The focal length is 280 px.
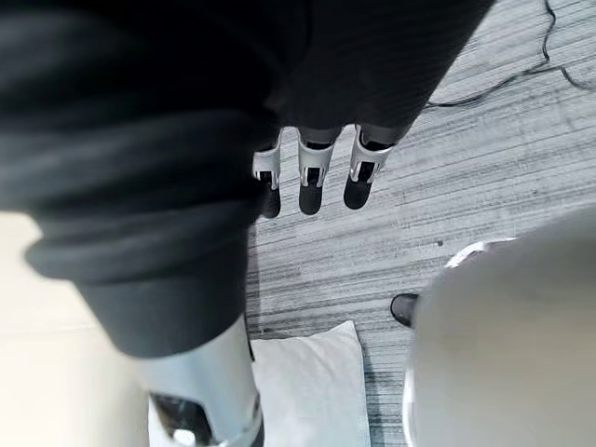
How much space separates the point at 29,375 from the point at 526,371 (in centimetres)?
47.4

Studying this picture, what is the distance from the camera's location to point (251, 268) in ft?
2.317

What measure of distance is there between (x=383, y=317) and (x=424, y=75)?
0.546 meters

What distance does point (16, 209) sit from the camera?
4.8cm

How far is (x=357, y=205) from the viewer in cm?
17.6

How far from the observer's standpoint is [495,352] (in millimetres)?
98

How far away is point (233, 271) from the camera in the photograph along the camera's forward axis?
0.227 ft

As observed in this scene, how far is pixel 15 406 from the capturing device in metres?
0.321

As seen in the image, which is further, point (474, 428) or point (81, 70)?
point (474, 428)

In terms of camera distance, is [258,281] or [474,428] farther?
[258,281]

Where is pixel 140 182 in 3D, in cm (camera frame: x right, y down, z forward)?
(-2.6, -0.9, 4.8)

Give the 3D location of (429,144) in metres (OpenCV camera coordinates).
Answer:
(0.294, -0.191, 0.597)

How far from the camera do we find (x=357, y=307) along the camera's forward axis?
578 millimetres

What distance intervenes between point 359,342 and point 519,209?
15.07 inches

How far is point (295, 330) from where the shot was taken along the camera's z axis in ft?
2.016

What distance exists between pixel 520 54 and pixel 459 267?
69.9 cm

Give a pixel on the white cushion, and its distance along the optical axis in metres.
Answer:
(312,386), 0.562 metres
